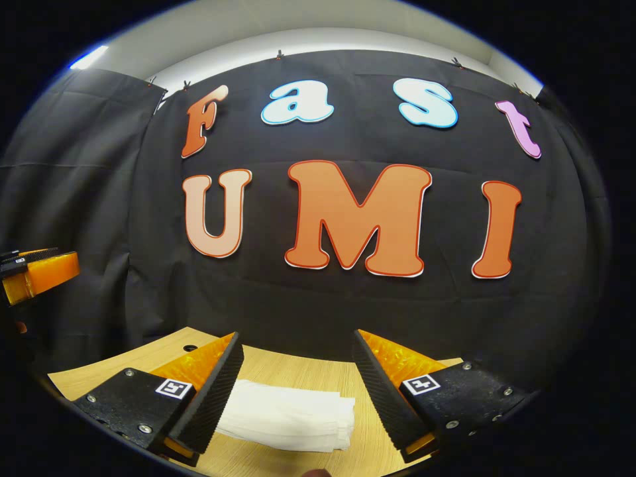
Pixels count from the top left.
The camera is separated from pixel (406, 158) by 19 in.
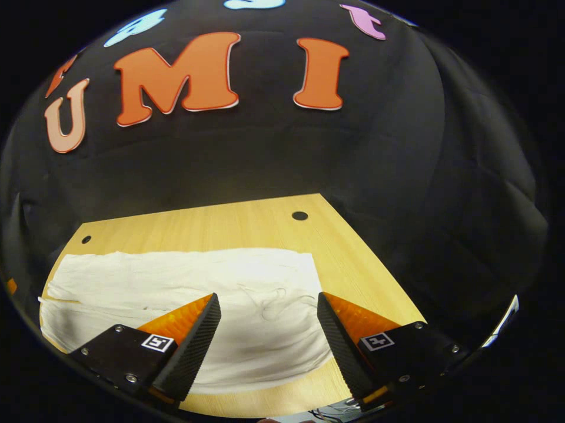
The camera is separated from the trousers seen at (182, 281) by 13 in.
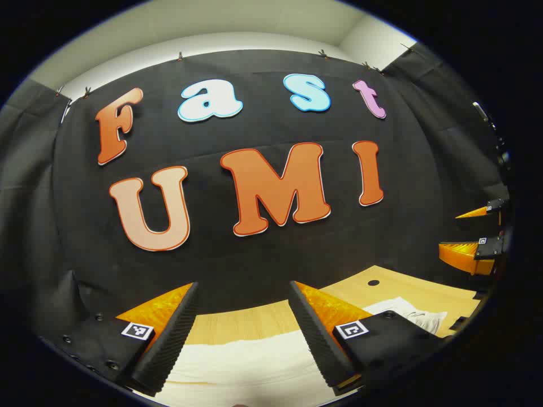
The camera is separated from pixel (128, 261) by 22 in.
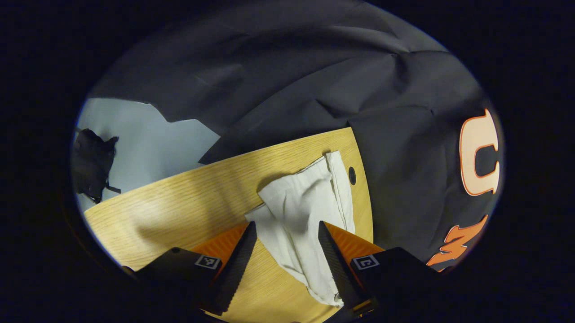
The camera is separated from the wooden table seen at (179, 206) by 4 in.
